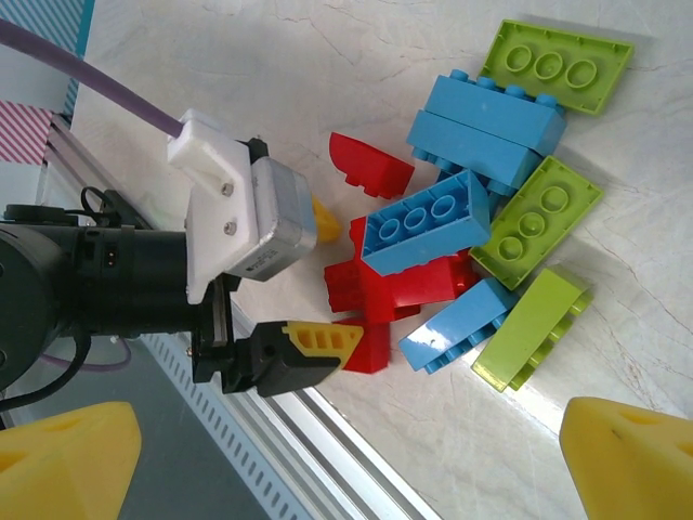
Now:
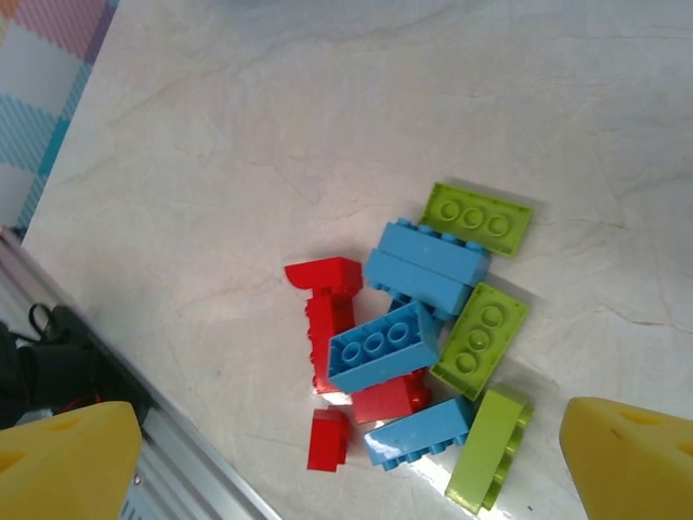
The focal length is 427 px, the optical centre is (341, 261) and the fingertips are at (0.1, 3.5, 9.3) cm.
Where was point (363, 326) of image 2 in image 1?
[403, 200]
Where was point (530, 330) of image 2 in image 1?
[606, 208]
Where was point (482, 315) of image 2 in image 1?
[542, 197]
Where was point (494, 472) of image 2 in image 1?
[530, 356]
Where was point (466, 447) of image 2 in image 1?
[503, 327]
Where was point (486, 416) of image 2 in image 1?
[536, 296]
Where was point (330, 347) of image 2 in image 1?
[367, 224]
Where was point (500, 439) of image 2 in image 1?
[546, 323]
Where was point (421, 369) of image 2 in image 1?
[466, 252]
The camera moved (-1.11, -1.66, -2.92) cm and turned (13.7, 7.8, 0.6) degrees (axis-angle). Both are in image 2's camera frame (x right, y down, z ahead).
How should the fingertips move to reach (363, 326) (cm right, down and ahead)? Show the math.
In image 1: (403, 200)
Lens distortion: small
Without the rotation = (403, 200) rotated by (-13.7, -7.8, -0.6) degrees = (344, 303)
Parallax in y = 303 − 326 = -23 px
Pixels from centre = 303 − 261 = 42 px
Depth = (focal length × move down − pixels from centre × move ahead) ÷ parallax = (427 × (-1.66) − 42 × (-2.92)) ÷ (-23) = (-708.82 − (-122.64)) ÷ (-23) = -586.18 ÷ (-23) = 25.5 cm
Right of the camera = (x − centre x) × depth ÷ focal length = (363 − 341) × 25.5 ÷ 427 = 1.3 cm
Down from the camera = (y − centre y) × depth ÷ focal length = (326 − 261) × 25.5 ÷ 427 = 3.9 cm
Offset = (right, down, depth) − fingertips = (1.3, 3.9, 25.5) − (0.1, 3.5, 9.3) = (1.2, 0.4, 16.2) cm
Is that point where the fingertips would close? no
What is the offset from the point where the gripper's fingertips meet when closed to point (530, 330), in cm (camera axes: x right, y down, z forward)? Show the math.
In image 1: (606, 208)
Lens distortion: small, but the point shifts too little to triangulate reliably
Estimated depth ≈ 25.0 cm
Right of the camera = (x − centre x) × depth ÷ focal length = (530 − 341) × 25.0 ÷ 427 = 11.1 cm
Down from the camera = (y − centre y) × depth ÷ focal length = (330 − 261) × 25.0 ÷ 427 = 4.0 cm
Offset = (right, down, depth) − fingertips = (11.1, 4.0, 25.0) − (0.1, 3.5, 9.3) = (11.0, 0.5, 15.7) cm
Is that point where the fingertips would close? no
